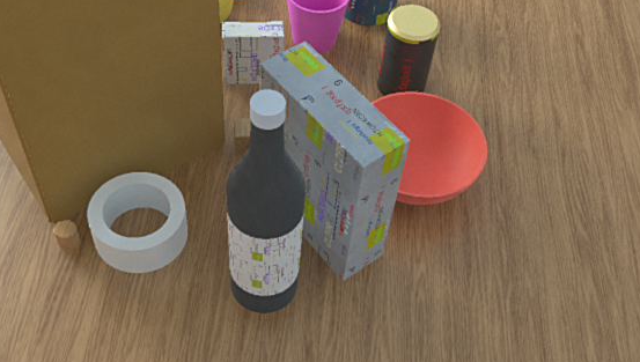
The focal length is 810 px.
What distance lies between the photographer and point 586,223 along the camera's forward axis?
3.283 feet

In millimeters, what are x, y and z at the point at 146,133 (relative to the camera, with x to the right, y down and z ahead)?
(-201, -55, 934)

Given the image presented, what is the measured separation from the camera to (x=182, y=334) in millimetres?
872

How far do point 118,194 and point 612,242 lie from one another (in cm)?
59.6

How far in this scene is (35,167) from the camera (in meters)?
0.86

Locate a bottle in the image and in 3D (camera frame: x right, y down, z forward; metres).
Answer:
(265, 212), at (-0.050, 0.029, 0.745)

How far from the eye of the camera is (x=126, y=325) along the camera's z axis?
0.88 m

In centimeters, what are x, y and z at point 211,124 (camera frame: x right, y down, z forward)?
(-13.4, -7.0, 99.4)

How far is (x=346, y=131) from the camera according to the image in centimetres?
78.6

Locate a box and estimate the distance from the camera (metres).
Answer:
(249,49), 1.057 metres

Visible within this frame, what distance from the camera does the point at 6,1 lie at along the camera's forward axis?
0.70 metres

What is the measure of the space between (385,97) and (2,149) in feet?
1.59

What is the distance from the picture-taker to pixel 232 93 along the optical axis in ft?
3.59

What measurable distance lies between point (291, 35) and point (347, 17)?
88 millimetres

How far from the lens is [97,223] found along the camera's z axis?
896 mm

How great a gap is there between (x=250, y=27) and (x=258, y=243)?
0.37 metres

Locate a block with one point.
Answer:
(241, 135)

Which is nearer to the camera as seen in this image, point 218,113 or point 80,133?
point 80,133
